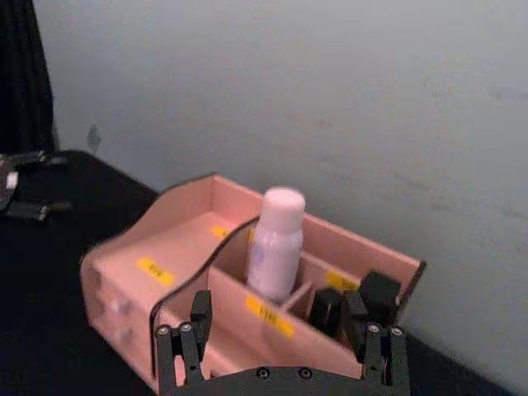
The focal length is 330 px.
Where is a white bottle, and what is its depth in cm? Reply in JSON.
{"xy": [277, 237], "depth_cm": 26.6}
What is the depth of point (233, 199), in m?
0.423
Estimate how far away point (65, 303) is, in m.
0.382
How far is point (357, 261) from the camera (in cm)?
33.4
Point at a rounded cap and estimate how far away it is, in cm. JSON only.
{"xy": [283, 204], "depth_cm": 25.7}
